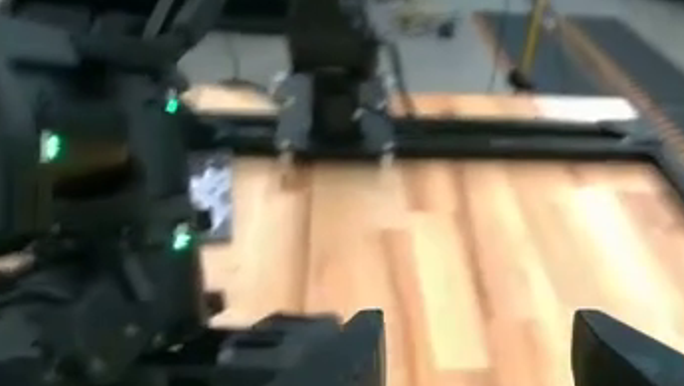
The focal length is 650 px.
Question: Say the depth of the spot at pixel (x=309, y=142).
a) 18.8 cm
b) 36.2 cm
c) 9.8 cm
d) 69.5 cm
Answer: d

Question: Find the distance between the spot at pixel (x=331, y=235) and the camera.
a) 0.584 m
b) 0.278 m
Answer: a

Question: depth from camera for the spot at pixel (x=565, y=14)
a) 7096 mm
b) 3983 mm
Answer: b

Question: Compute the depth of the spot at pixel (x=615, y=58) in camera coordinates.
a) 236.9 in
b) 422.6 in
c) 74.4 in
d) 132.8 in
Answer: d

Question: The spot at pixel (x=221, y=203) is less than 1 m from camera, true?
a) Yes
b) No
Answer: a

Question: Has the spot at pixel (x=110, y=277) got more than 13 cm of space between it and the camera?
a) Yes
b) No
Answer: a

